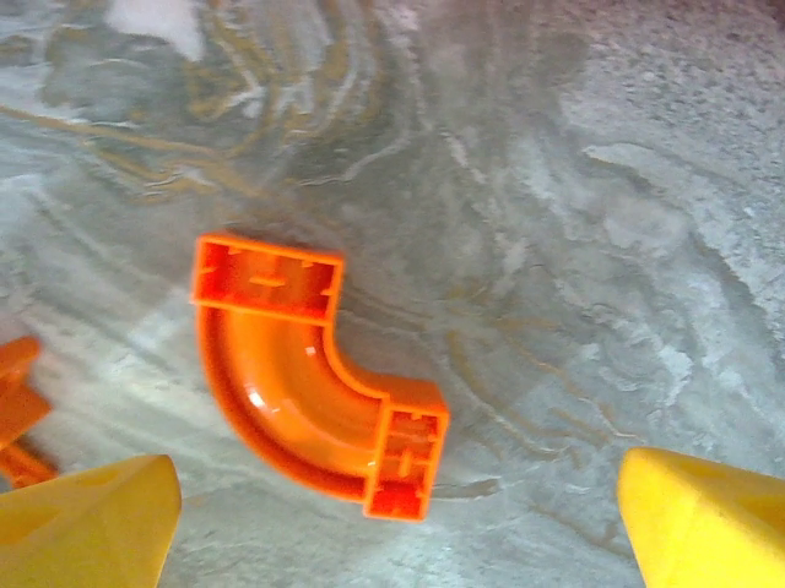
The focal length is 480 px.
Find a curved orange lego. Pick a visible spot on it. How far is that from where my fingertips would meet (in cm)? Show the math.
Where the fingertips would meet: pixel (399, 475), depth ≈ 9.3 cm
Curved orange lego: pixel (307, 391), depth ≈ 12.0 cm
Ahead = object depth - fingertip depth = 12.0 - 9.3 = 2.7 cm
Right of the fingertips ≈ -2.3 cm
Down from the fingertips ≈ -1.1 cm
Distance = √(ahead² + right² + down²) = √(2.7² + (-2.3)² + (-1.1)²) = 3.7 cm
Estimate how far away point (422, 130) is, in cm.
12.0
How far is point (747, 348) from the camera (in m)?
0.142
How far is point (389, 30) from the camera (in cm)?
11.5
